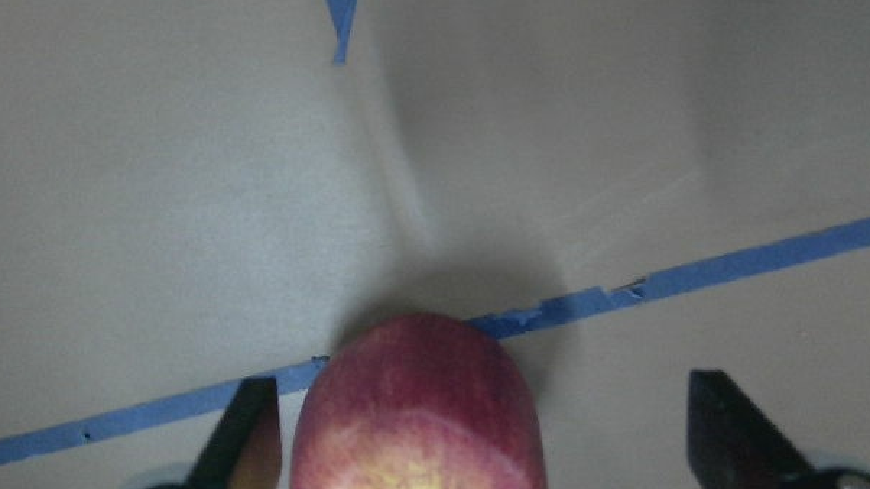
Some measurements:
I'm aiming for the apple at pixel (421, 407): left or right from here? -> left
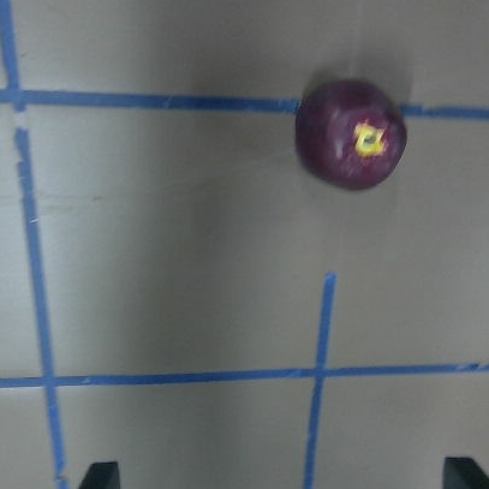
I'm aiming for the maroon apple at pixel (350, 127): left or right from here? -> right
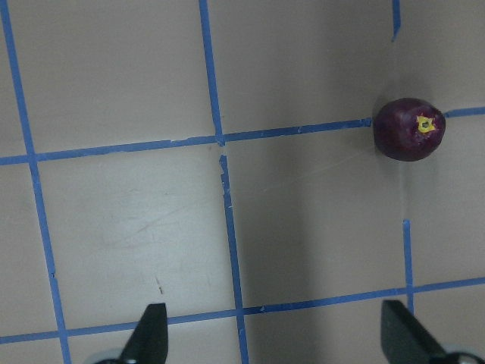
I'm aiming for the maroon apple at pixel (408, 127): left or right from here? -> right
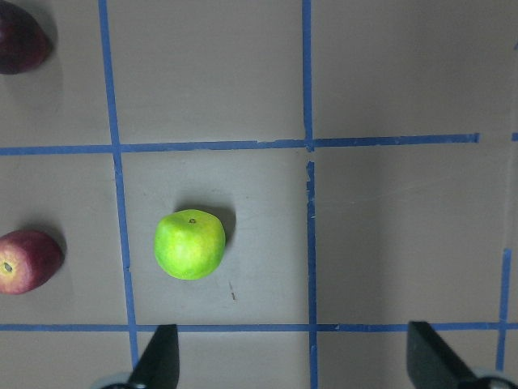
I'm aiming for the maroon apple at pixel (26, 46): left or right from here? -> left
